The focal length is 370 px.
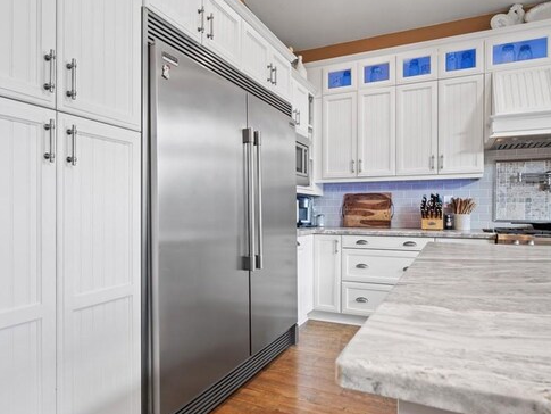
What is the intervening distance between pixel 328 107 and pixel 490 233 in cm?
190

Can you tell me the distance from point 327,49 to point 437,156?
5.46 ft

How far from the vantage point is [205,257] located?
5.97 feet

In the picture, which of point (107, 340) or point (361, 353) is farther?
point (107, 340)

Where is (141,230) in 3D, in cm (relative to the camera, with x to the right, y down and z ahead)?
(-56, 10, 153)

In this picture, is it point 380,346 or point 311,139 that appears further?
point 311,139

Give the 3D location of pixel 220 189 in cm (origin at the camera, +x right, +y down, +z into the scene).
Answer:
(-29, -9, 194)

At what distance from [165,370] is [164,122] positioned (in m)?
1.07

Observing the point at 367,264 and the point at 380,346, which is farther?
the point at 367,264

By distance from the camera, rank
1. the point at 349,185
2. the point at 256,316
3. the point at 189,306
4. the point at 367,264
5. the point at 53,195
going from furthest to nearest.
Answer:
the point at 349,185
the point at 367,264
the point at 256,316
the point at 189,306
the point at 53,195

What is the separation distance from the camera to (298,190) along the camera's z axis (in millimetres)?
3415

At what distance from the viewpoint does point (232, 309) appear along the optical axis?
2.05 metres

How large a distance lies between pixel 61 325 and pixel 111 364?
11.0 inches

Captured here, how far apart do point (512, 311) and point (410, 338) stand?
0.81ft

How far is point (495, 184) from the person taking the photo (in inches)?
136

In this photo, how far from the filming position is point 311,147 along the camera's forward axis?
383cm

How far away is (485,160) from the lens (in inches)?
138

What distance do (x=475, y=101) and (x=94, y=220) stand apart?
3.26 metres

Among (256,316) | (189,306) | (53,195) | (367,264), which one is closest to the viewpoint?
(53,195)

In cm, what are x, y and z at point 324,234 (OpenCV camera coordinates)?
(46, 26, 345)

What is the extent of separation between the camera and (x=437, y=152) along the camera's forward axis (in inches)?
135

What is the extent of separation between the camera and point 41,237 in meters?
1.15

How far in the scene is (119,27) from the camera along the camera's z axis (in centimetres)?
145
